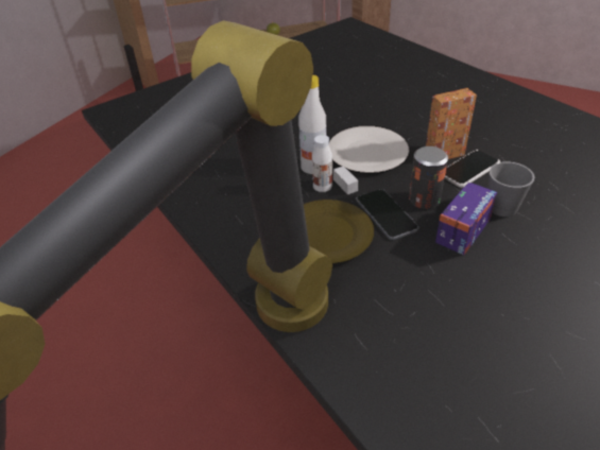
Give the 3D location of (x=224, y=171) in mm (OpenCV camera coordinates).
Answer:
(-182, -130, 1240)

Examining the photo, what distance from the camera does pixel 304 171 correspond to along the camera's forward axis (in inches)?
48.24

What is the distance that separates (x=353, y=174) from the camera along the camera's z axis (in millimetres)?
1210

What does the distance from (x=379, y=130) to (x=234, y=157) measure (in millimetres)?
377

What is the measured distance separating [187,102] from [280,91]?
0.106 m

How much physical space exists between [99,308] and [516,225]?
1.670 metres

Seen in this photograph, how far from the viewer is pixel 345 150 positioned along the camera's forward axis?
1277mm

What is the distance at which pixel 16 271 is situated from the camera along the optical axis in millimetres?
469

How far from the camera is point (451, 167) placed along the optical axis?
3.944 ft

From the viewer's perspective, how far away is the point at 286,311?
0.883 meters

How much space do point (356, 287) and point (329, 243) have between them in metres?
0.119

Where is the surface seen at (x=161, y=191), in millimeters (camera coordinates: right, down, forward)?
(-144, -35, 535)

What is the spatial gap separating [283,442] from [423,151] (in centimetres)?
109.4

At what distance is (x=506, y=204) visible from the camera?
105.7 cm

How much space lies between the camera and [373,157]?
124.9 centimetres

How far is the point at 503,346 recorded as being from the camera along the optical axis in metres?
0.861

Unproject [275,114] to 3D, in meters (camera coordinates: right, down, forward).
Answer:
(-0.028, -0.127, 0.584)

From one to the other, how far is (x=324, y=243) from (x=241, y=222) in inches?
7.45
